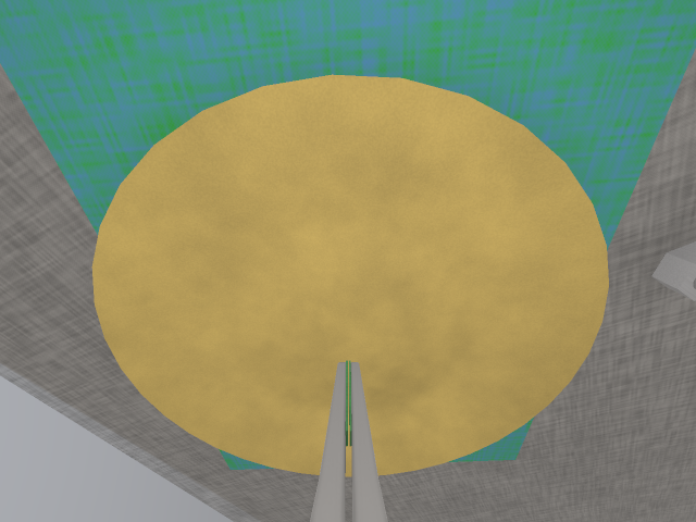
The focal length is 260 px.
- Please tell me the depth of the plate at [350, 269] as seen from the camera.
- The depth is 13.8 cm.
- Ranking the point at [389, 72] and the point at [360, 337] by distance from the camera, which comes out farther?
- Looks like the point at [360, 337].
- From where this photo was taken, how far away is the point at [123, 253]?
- 11.6 cm.
